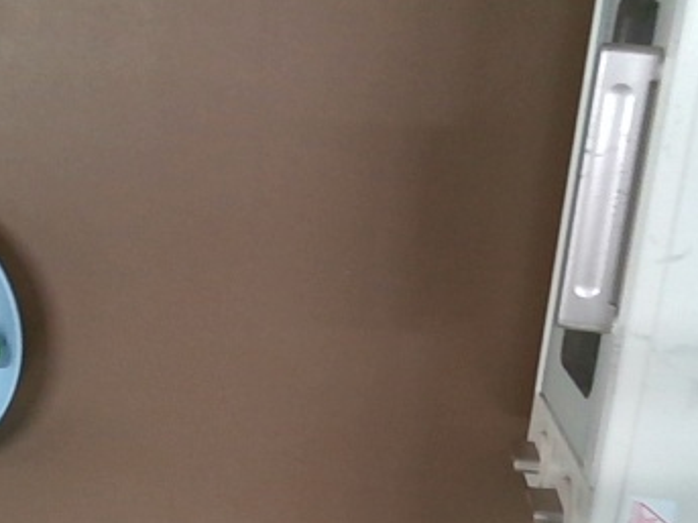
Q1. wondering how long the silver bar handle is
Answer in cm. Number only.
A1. 13.1

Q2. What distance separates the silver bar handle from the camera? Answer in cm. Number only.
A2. 35.3

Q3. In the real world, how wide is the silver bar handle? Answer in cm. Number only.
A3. 2.6

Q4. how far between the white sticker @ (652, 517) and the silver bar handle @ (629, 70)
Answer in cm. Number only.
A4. 21.4

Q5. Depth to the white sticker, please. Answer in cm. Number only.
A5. 38.5

